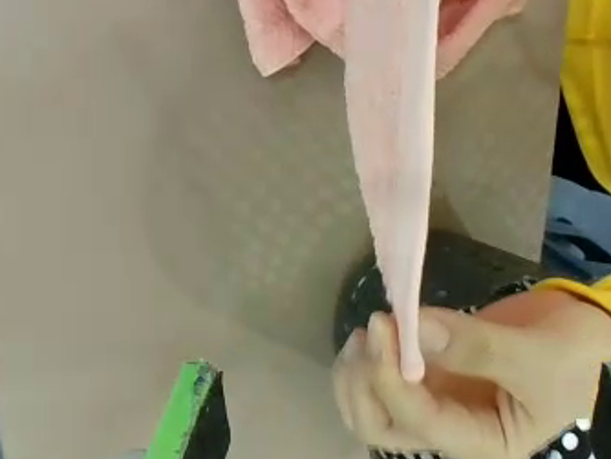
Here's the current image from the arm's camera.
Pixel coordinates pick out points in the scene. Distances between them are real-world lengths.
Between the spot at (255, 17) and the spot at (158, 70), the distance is 4.0 inches.
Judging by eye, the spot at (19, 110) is 21.4 inches from the camera.
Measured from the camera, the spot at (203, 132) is 23.1 inches away.
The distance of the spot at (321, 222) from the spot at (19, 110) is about 11.8 inches.
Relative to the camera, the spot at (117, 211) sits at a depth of 23.2 inches.
